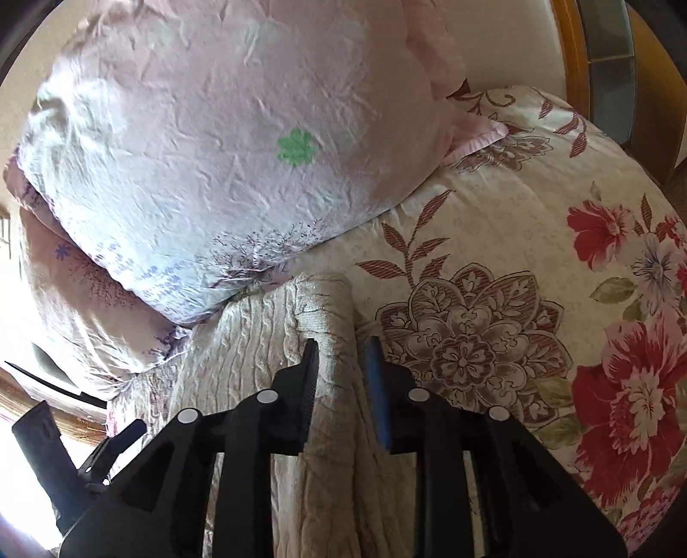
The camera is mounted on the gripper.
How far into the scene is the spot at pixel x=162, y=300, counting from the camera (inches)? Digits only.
10.3
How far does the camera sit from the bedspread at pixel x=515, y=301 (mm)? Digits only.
148
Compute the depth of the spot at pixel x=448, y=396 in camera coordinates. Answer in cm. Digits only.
14.6
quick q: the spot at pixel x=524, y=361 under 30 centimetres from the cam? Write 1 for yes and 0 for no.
1
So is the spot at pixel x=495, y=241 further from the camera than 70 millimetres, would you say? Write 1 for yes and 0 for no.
1
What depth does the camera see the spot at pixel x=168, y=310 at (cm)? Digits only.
28.6
